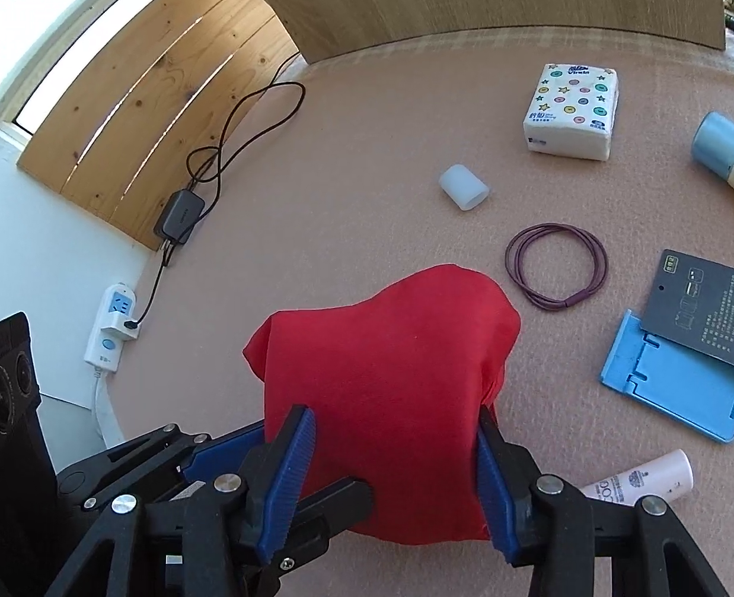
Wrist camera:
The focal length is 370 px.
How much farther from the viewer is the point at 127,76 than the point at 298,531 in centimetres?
27.9
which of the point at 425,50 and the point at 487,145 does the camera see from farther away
point at 425,50
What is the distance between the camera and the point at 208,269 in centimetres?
36.5
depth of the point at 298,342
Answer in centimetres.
13.0
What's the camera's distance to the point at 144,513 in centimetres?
6.3
